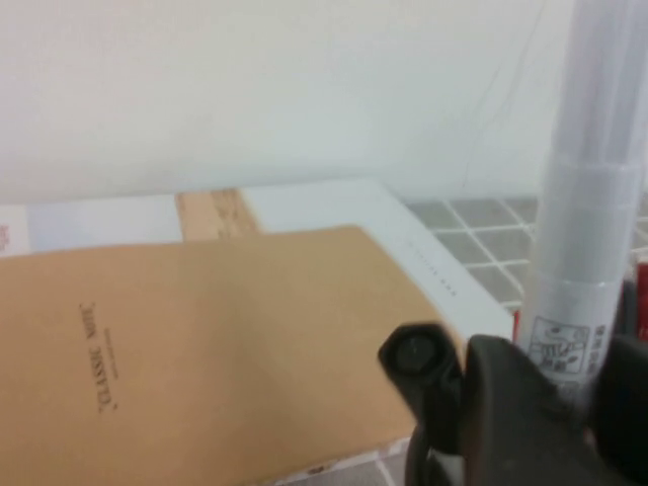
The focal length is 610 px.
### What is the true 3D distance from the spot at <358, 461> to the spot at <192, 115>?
I get 22.9 cm.

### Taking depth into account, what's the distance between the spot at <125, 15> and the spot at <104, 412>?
It's about 21.0 cm.

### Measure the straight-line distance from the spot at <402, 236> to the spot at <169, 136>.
Looks like 15.9 cm.

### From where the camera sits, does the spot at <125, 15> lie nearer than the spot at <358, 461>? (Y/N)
N

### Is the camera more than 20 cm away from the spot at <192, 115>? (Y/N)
Y

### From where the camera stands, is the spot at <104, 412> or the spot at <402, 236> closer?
The spot at <104, 412> is closer.

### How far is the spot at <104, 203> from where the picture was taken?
It's 38.9 cm away.

